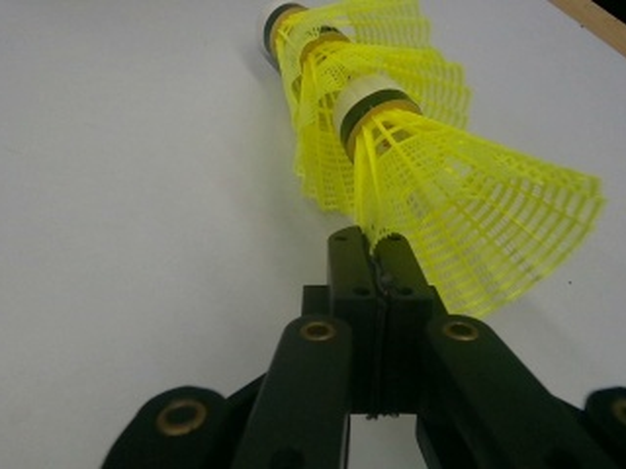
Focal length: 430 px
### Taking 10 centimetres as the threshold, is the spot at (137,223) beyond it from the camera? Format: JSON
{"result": true}

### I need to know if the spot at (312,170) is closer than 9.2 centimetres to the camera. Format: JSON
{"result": false}

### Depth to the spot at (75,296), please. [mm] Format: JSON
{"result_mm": 132}

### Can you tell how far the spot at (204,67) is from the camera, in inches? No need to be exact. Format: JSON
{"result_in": 8}

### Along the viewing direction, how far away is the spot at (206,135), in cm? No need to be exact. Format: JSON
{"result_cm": 17}

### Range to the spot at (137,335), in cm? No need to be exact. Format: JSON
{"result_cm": 13}

